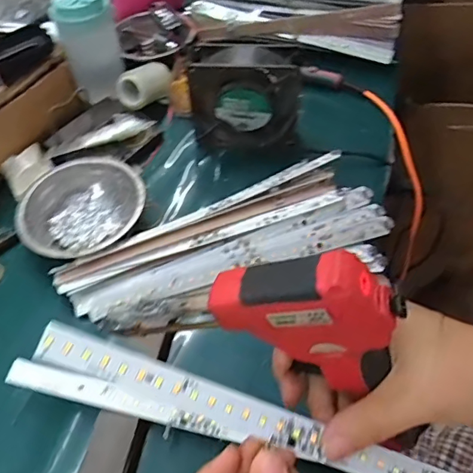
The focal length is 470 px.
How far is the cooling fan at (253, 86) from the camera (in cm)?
52.3
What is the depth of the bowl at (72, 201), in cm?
48.7
